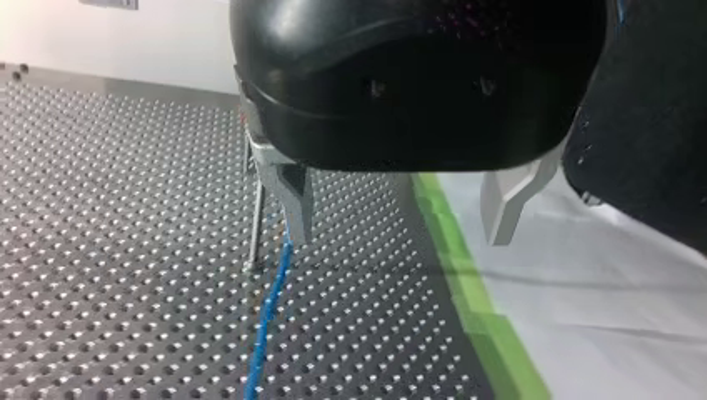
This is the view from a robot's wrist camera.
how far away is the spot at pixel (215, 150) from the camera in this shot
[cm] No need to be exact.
64 cm
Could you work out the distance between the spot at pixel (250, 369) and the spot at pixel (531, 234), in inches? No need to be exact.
16 in
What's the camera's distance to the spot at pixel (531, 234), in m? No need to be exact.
0.65 m
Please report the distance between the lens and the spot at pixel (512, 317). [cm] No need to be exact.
50 cm
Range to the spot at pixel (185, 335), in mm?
397 mm
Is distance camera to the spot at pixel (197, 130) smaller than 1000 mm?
yes
